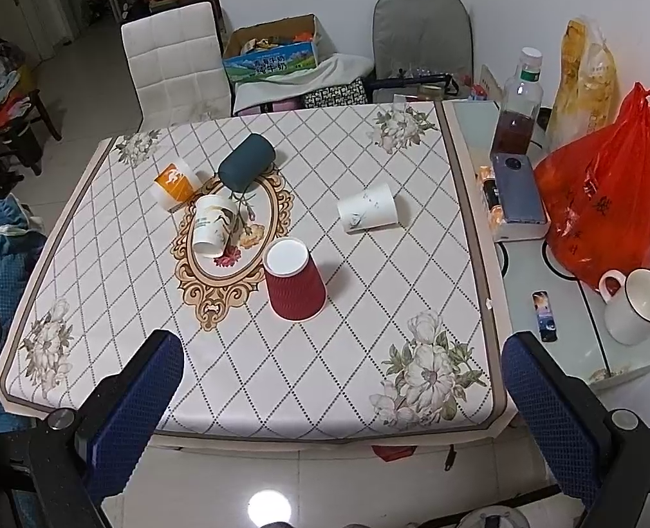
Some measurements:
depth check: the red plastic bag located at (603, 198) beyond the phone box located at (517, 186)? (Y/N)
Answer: N
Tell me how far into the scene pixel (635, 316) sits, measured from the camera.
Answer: That's 41.2 cm.
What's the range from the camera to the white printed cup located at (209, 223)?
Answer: It's 65.8 cm away.
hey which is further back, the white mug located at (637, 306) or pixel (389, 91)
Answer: Pixel (389, 91).
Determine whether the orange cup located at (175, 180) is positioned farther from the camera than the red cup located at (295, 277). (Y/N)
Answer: Y
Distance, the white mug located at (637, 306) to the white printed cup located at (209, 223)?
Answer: Close to 69.2 cm.
